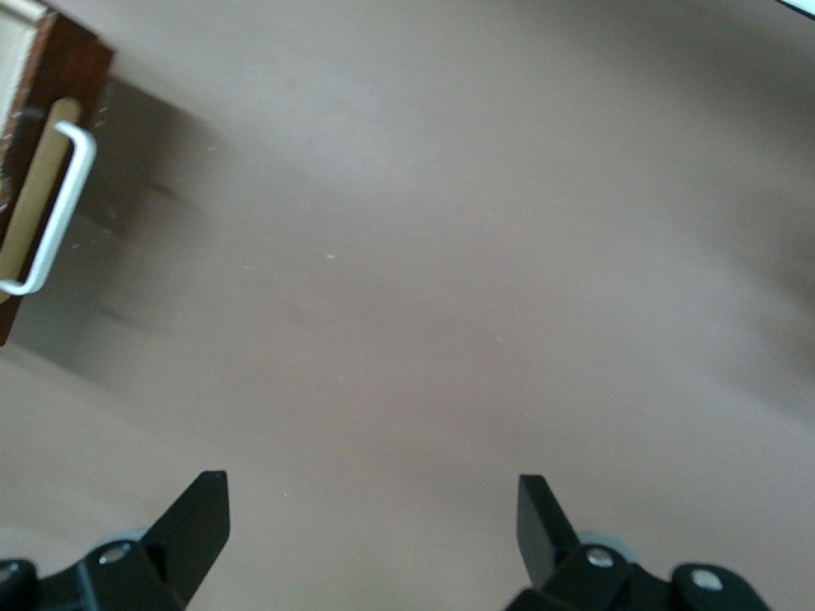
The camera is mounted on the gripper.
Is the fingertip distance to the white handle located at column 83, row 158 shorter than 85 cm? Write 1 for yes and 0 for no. 1
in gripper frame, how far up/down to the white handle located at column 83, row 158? up 15.8 cm
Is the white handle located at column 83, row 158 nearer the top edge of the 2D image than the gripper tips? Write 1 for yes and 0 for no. 1
